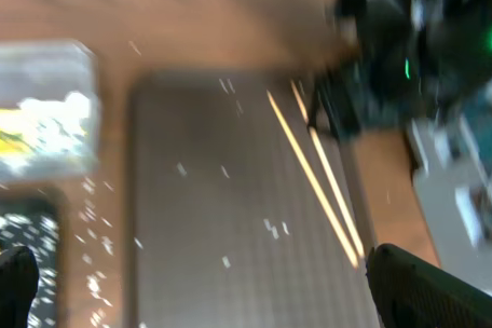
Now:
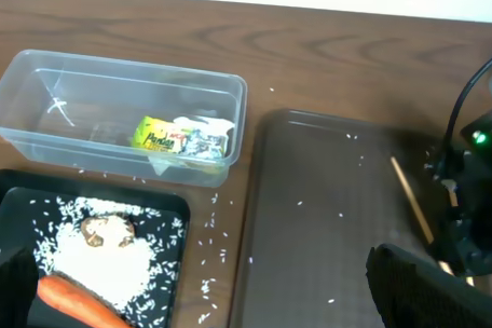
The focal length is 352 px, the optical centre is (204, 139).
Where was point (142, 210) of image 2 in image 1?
[5, 219]
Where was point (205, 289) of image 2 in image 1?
[94, 287]
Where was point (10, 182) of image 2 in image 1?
out of view
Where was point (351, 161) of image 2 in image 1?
[228, 111]
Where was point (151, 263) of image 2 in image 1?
hidden
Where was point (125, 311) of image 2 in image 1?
out of view
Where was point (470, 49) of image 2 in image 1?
out of view
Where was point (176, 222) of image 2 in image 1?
[48, 223]
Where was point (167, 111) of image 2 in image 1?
[9, 96]
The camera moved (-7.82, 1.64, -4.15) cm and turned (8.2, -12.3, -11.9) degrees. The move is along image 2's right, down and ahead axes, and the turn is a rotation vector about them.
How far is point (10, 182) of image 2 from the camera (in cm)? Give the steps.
Same point in image 1: out of view, so can't triangulate
Depth: about 47.2 cm
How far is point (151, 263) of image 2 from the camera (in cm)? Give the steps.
Same point in image 1: hidden, so can't triangulate
Depth: about 43.2 cm
